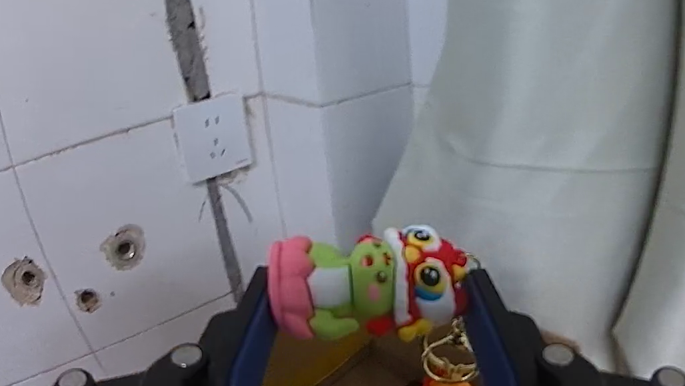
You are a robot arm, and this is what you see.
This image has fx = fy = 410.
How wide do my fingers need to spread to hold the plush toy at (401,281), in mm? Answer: About 28 millimetres, judging by the image.
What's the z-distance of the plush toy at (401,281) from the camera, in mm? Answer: The depth is 104 millimetres.
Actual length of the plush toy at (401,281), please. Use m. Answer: Probably 0.055 metres.
